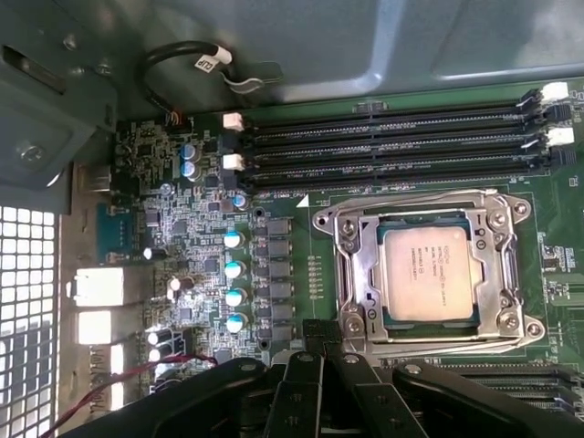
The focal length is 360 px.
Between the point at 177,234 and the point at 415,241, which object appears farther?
the point at 177,234

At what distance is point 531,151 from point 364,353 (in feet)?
0.399

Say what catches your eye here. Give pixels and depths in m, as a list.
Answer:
- perforated panel [27,301]: 0.143 m
- cpu cover [355,275]: 0.171 m

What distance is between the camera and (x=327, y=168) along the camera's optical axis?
18.2 cm

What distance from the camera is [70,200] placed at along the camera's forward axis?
0.551ft

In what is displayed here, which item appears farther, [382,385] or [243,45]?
[243,45]

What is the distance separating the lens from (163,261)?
0.189 metres

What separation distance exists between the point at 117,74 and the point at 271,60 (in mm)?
66

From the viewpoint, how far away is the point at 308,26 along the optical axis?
0.443ft

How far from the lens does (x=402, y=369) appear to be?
10.7 centimetres

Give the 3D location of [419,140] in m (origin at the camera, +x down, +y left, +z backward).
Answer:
(-0.040, -0.062, -0.177)

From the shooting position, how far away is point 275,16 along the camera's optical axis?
0.129 m

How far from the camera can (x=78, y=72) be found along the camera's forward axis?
137 mm

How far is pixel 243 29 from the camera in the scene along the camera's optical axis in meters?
0.135

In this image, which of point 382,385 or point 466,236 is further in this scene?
point 466,236

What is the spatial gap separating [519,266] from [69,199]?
21.3 cm

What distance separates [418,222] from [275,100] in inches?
3.78

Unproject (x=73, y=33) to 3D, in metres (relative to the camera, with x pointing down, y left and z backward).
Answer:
(-0.067, 0.078, -0.126)
